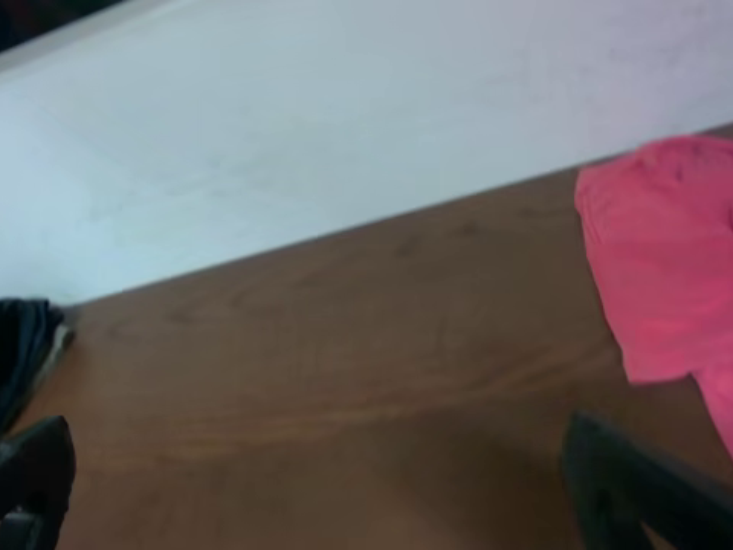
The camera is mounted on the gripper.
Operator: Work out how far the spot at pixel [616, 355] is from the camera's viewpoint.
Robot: 18.3 inches
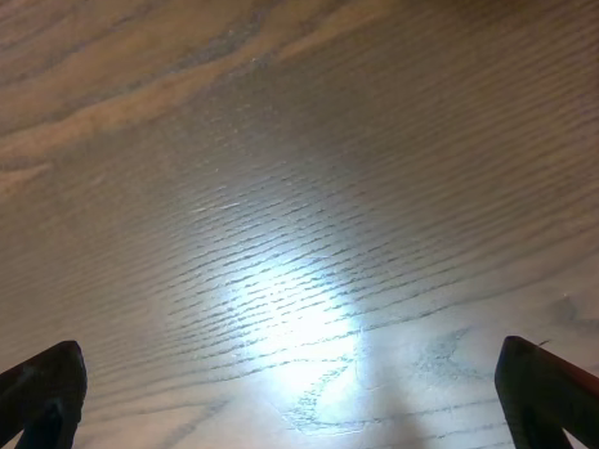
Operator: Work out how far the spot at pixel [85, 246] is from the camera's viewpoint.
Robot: 9.7 inches
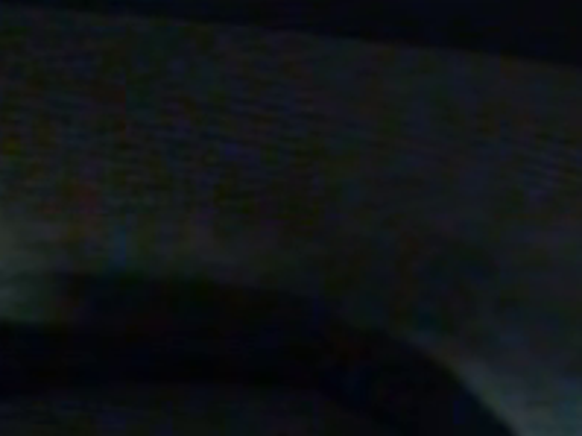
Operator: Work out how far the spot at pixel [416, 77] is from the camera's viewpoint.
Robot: 3.2 inches
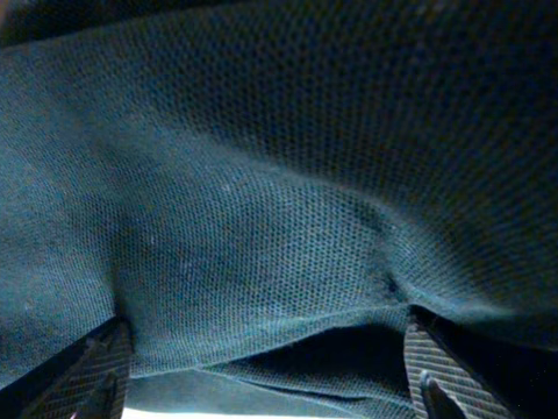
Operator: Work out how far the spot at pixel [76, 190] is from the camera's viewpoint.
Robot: 3.5 inches
